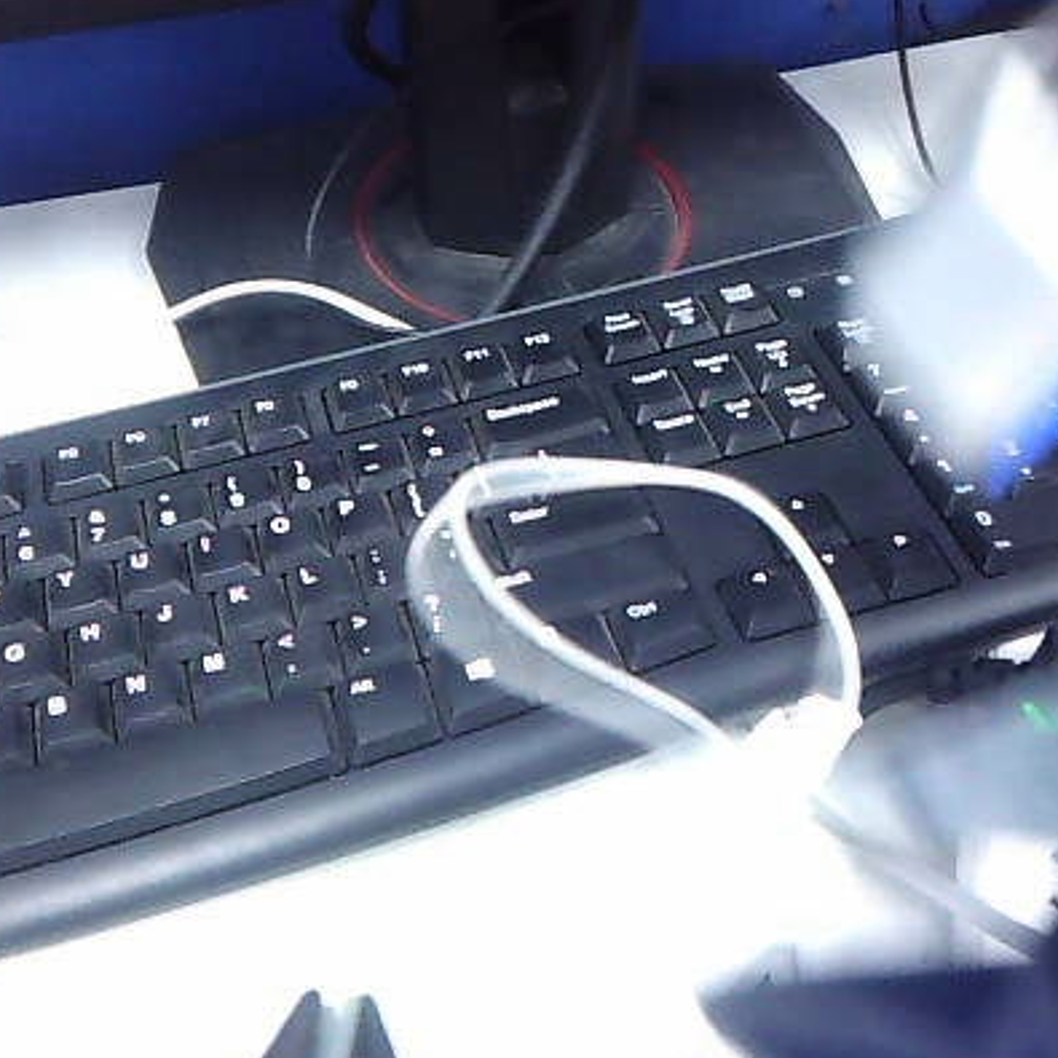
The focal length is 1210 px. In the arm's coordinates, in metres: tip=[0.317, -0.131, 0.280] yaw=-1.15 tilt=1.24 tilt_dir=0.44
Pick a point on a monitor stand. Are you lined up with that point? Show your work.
Monitor stand: pixel (400, 204)
Going straight down, the gripper lands: below the picture
Error right in the picture ≈ -0.025 m
Error up in the picture ≈ 0.350 m
Picture right, in the arm's axes = (cos(yaw), sin(yaw)) = (cos(-1.15), sin(-1.15)) = (0.408, -0.913)
Picture up, in the arm's axes = (-sin(yaw), cos(yaw)) = (0.913, 0.408)
Move = error right * picture right + error up * picture up = -0.025 * (0.408, -0.913) + 0.350 * (0.913, 0.408) = (0.309, 0.166) m
Goal = tip + move = (0.317, -0.131) + (0.309, 0.166) = (0.626, 0.035) m
Distance to move = sqrt(0.309^2 + 0.166^2) = 0.351 m
Lined up (within 0.02 m)? 0.351 >= 0.02, so no
